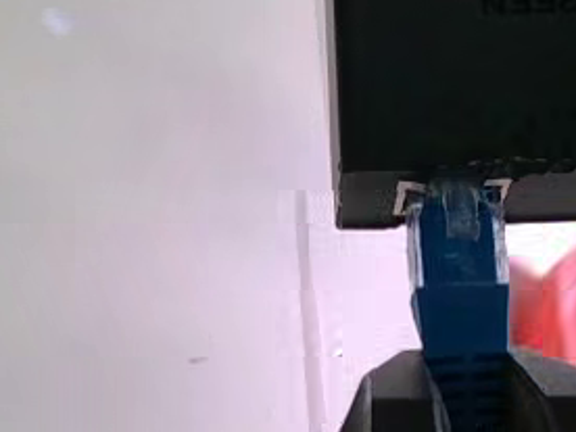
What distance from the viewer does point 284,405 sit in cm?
24.0

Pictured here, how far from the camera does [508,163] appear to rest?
9.7 cm

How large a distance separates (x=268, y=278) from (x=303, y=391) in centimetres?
3.6

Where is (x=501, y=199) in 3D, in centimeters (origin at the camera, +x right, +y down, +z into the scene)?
(2.7, -0.2, 10.3)

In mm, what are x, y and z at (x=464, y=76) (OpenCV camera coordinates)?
(21, -16, 99)

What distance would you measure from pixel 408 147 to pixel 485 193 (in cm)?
1.2

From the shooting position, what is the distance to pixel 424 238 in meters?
0.099

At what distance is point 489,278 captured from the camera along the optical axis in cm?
9.7

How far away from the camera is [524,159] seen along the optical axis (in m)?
0.096

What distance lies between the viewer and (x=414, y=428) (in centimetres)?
7.4

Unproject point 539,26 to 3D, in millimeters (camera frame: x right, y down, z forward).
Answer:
(30, -22, 100)

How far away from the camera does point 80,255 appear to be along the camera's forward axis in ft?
0.644

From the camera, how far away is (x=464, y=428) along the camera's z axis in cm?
9.1

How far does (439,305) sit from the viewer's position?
9.6cm
